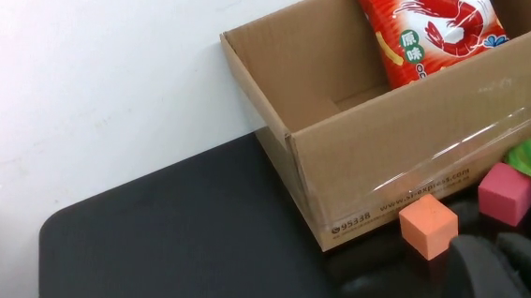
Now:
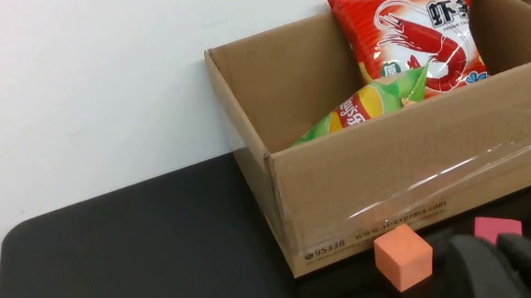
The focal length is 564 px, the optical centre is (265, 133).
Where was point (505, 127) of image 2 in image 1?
[526, 91]
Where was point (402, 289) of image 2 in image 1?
[429, 257]
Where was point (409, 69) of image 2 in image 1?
[427, 36]
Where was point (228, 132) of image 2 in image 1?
[248, 113]
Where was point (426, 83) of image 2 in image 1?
[444, 49]
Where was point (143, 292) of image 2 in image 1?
[177, 273]
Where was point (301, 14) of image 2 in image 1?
out of view
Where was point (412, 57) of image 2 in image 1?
[430, 23]
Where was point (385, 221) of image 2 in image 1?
[409, 192]
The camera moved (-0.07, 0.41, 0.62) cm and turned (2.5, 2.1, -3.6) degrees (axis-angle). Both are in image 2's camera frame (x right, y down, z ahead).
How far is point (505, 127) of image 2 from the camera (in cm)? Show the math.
Match in image 1: (526, 91)
Lens distortion: small
With the camera's turn undone = (526, 91) rotated by (-2.5, -2.1, 3.6) degrees = (502, 132)
Disparity in y = 132 - 127 = 5 px, too small to triangulate
Estimated depth ≈ 50.8 cm
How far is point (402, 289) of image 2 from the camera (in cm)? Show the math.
Match in image 1: (429, 257)
Lens distortion: small
With the camera's turn undone = (429, 257) rotated by (-2.5, -2.1, 3.6) degrees = (400, 291)
Disparity in x = 400 - 402 = -2 px, too small to triangulate
Estimated depth ≈ 50.2 cm
